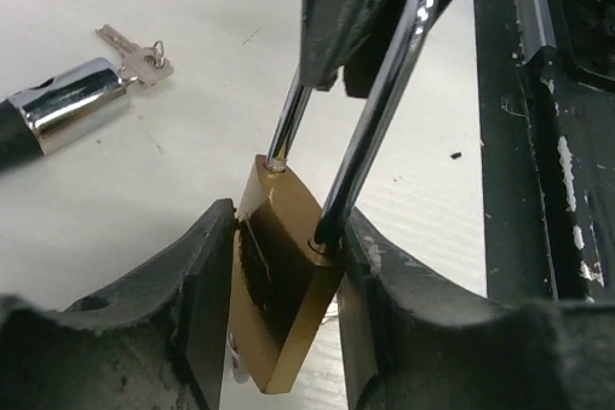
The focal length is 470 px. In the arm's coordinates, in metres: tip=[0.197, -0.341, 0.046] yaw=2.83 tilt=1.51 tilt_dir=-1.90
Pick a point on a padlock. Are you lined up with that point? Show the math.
Padlock: at (287, 264)
Going straight down, the gripper lands at: (283, 208)
Gap right in the picture: about -0.002 m
Gap up in the picture: about -0.025 m
Picture right, in the arm's axes = (cos(yaw), sin(yaw)) = (cos(2.83), sin(2.83)) = (-0.952, 0.307)
Picture up, in the arm's axes = (-sin(yaw), cos(yaw)) = (-0.307, -0.952)
Move = gap right * picture right + gap up * picture up = -0.002 * (-0.952, 0.307) + (-0.025) * (-0.307, -0.952) = (0.010, 0.023) m
Target = tip + move = (0.197, -0.341) + (0.010, 0.023) = (0.207, -0.318) m
Distance to move = sqrt(0.010^2 + 0.023^2) = 0.025 m
Lined up (within 0.02 m)? 0.025 >= 0.02, so no
